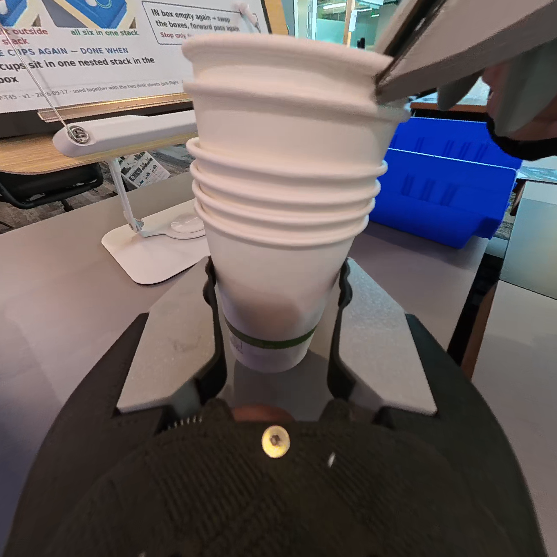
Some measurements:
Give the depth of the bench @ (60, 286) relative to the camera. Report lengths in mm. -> Close to 275 millimetres.
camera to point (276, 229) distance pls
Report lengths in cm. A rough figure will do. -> Depth: 8 centimetres.
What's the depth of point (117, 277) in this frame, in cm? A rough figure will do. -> I'd say 28 centimetres.
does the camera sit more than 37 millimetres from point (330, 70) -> Yes.
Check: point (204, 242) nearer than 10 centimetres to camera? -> No.
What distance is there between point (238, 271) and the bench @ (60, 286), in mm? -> 295 millimetres or so.
